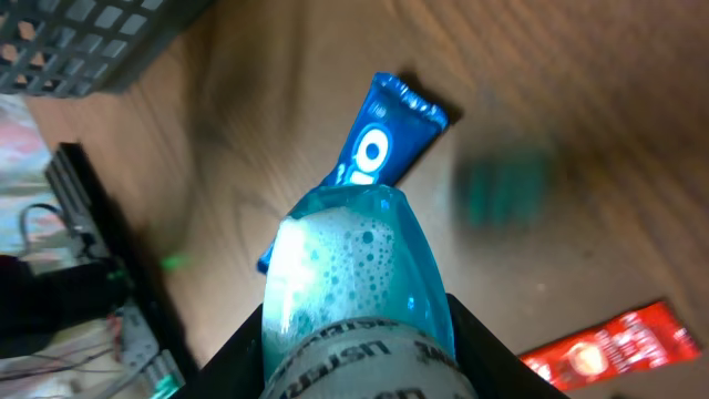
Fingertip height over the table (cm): 18
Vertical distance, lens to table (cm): 26
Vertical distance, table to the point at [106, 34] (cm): 7
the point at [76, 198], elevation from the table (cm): 2
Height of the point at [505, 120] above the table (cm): 0
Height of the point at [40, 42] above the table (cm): 11
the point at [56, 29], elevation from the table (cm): 11
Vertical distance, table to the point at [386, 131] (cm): 3
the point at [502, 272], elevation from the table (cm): 0
